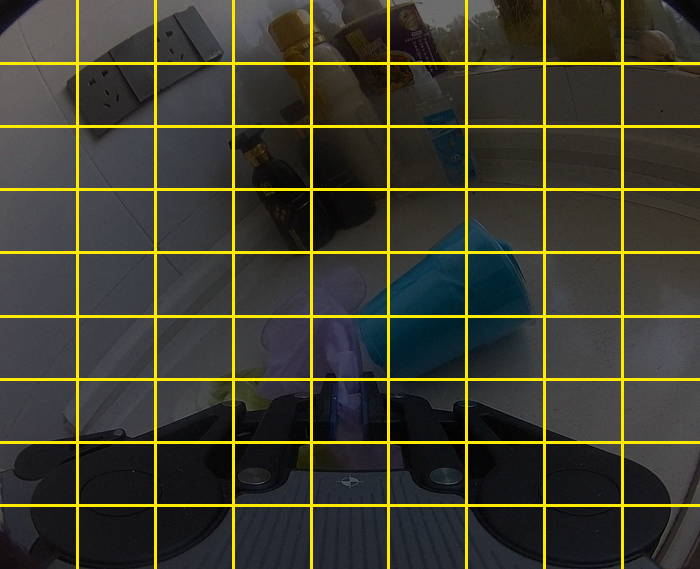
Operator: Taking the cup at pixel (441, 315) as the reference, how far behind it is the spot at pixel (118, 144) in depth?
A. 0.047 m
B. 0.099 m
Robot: B
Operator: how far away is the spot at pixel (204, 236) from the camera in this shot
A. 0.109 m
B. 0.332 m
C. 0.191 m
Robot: B
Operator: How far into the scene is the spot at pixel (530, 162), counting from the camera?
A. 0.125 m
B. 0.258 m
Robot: B
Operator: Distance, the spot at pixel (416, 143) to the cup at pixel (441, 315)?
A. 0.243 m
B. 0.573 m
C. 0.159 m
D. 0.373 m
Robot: A
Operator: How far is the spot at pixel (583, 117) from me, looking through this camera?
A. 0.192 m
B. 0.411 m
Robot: A
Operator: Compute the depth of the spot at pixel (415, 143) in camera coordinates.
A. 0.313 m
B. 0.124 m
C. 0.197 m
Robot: A
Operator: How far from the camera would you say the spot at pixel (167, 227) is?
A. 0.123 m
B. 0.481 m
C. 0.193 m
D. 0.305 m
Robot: D
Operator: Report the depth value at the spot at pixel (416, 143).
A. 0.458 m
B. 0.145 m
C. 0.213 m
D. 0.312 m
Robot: D
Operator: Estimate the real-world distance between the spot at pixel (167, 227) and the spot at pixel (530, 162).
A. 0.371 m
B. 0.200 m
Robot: A
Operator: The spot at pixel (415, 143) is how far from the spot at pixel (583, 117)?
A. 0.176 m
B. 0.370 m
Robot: A
